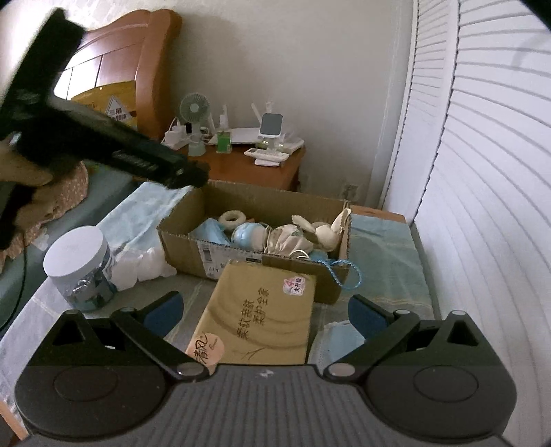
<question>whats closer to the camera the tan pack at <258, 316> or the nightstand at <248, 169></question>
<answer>The tan pack.</answer>
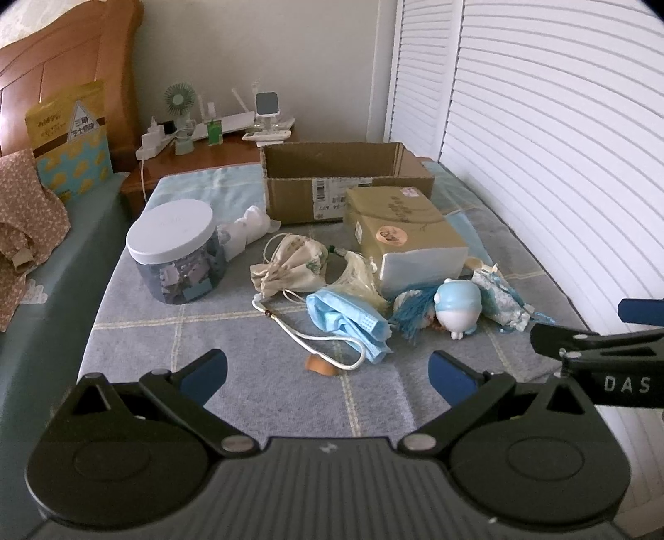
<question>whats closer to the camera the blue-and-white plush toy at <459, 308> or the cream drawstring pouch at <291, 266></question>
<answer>The blue-and-white plush toy.</answer>
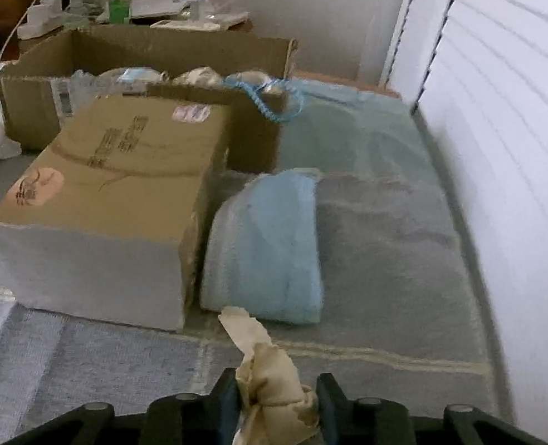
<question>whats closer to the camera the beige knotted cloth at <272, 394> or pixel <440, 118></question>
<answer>The beige knotted cloth at <272, 394>.</answer>
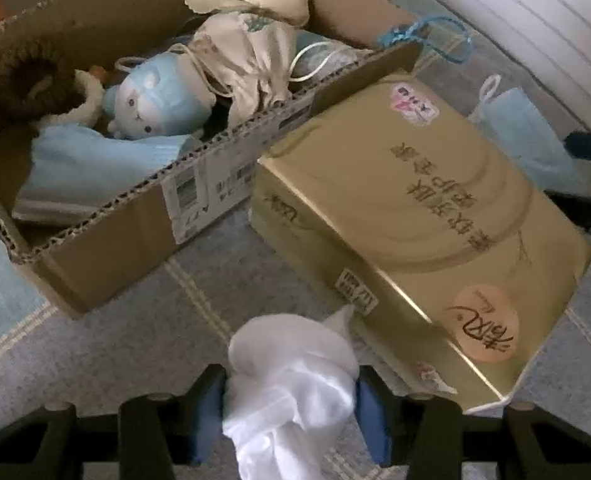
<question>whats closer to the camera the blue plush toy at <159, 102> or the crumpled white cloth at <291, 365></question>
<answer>The crumpled white cloth.</answer>
